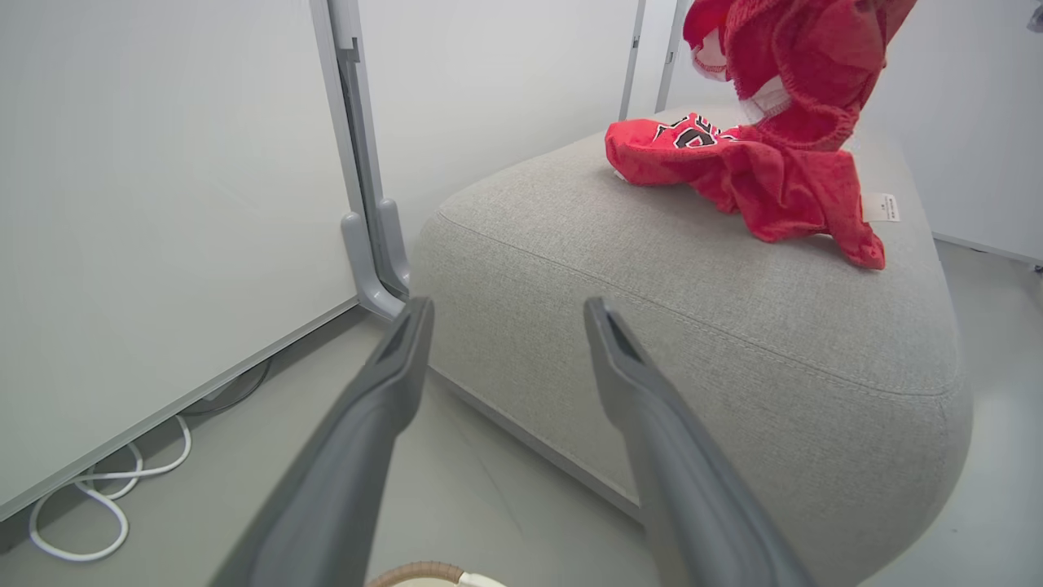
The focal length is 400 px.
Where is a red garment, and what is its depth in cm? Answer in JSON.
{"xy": [791, 188], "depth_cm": 35.0}
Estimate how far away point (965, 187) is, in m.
1.015
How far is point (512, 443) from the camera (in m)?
0.594
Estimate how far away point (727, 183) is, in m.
0.376
